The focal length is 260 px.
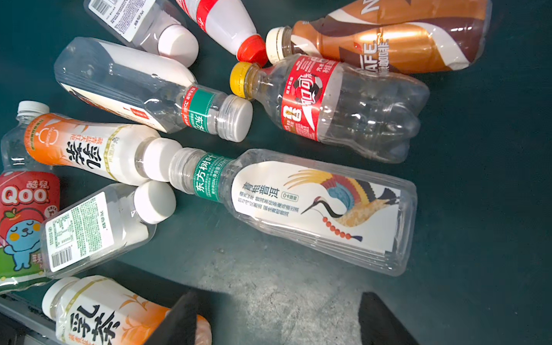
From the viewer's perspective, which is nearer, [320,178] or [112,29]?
[320,178]

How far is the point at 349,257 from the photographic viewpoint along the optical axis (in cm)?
17.1

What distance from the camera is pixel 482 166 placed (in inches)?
8.07

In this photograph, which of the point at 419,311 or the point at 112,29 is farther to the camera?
the point at 112,29

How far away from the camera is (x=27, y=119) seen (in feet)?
1.03

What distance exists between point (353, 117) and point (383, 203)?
6.0 centimetres

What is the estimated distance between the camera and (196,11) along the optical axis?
0.25m

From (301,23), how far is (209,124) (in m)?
0.12

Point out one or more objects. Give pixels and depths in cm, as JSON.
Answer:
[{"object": "tabletop", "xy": [501, 266], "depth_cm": 19.7}]

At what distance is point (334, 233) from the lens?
6.68 inches

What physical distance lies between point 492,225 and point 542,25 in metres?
0.15

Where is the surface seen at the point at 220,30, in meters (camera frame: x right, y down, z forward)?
(-0.054, -0.130, 0.247)

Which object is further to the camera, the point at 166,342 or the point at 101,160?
the point at 101,160

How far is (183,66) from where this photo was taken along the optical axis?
255 millimetres

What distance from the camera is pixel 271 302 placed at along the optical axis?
9.70 inches

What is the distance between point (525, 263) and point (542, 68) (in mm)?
139

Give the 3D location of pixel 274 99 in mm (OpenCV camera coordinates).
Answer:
(-1, -55, 204)

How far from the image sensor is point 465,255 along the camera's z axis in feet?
0.67
